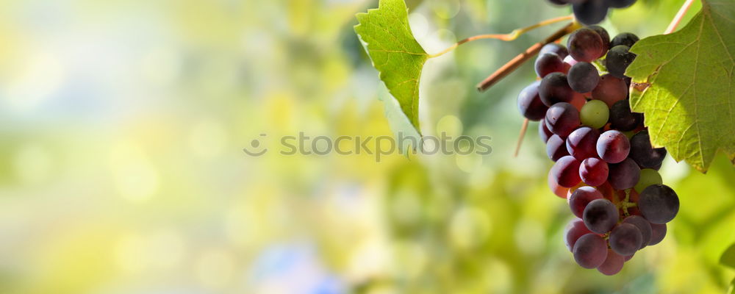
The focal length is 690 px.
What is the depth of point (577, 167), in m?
0.370
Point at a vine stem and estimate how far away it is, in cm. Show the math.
Position in the image: (503, 36)
Edges: (428, 56), (572, 17)
Apparent size = √((572 - 428)² + (56 - 17)²) = 149 px
Physical size ≈ 9.3 cm
Distance = focal length × physical size / apparent size = 690 × 9.3 / 149 = 43.1 cm
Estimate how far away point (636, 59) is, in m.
0.339
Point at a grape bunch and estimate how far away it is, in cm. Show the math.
Position in the image: (599, 149)
Edges: (570, 37), (621, 268)
Apparent size = √((621 - 570)² + (268 - 37)²) = 237 px
Physical size ≈ 12.5 cm
Distance = focal length × physical size / apparent size = 690 × 12.5 / 237 = 36.4 cm
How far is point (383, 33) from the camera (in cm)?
37.7
